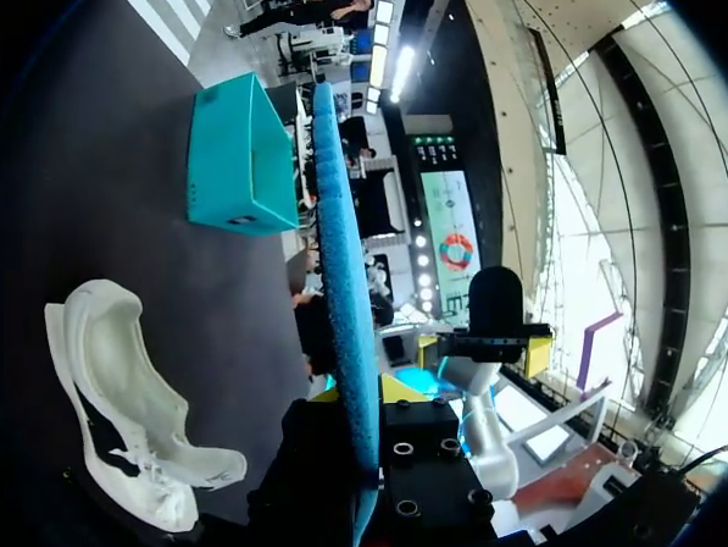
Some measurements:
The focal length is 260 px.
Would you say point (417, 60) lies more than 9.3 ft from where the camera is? yep
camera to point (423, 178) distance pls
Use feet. 20.1
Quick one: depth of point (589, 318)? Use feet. 10.7
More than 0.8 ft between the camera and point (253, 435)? yep
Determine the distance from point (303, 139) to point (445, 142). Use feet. 17.3
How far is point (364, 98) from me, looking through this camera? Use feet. 19.6
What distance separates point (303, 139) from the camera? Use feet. 7.0
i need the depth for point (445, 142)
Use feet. 19.8
